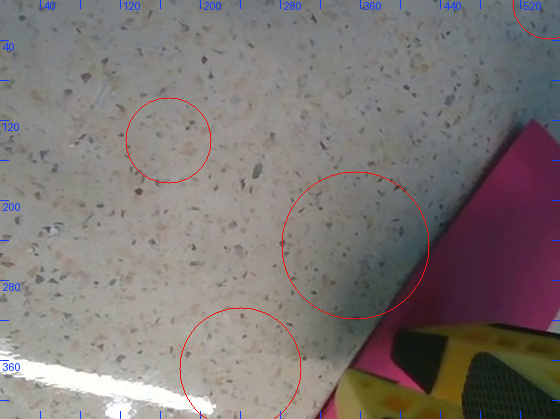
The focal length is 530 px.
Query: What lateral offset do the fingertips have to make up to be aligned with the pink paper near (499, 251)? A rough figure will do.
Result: Right 13 cm
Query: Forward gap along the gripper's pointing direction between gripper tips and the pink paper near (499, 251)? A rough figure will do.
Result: 13 cm
